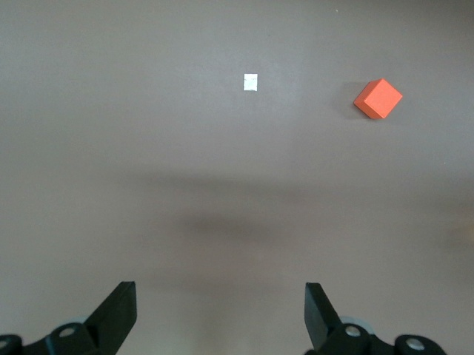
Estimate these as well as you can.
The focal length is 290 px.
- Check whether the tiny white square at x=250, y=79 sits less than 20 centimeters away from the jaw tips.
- no
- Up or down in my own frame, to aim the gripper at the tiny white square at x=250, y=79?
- up
